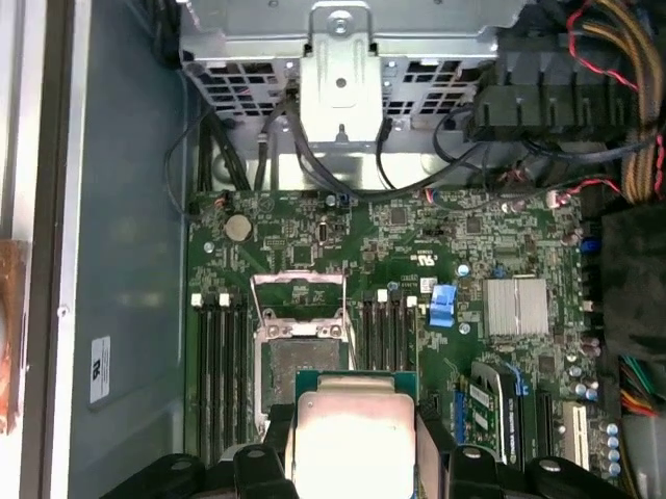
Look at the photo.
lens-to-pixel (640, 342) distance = 254 mm
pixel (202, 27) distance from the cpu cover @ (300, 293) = 188 mm
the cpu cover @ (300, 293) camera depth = 315 mm
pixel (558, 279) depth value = 314 mm
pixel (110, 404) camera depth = 211 mm
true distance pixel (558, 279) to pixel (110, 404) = 311 mm
